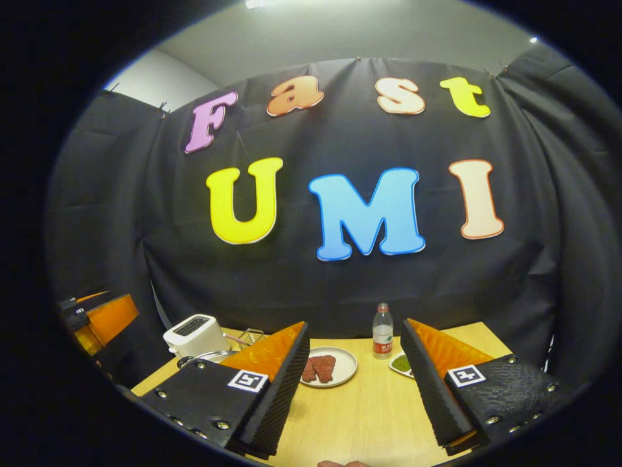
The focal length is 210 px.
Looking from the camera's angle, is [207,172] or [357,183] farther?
[207,172]

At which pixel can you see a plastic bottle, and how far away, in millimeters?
(382, 331), 495 millimeters

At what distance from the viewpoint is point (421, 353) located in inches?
3.25

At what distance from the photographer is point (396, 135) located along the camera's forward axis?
58.2 cm

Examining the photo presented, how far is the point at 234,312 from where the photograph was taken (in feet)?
2.428

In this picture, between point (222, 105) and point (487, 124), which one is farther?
point (222, 105)

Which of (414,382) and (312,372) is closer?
(414,382)

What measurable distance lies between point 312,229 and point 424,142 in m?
0.506

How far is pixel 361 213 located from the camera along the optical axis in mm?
622

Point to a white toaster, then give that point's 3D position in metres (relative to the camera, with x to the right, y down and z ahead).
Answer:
(196, 334), at (-0.353, 0.321, 0.474)

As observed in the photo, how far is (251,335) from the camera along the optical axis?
0.685 m

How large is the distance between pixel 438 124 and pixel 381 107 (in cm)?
22.1

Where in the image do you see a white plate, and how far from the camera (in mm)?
(341,371), 477 mm

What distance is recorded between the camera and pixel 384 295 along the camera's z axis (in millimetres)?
620

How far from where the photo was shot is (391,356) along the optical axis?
1.651ft

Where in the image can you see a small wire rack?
[250,336]

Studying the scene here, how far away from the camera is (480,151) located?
493mm

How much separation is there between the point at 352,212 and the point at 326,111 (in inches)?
17.32

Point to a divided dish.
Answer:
(402,363)

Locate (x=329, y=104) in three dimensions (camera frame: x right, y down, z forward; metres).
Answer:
(0.042, -0.544, 0.637)

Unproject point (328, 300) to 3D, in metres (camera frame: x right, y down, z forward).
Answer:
(0.053, 0.260, 0.675)

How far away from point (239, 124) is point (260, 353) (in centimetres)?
90.8
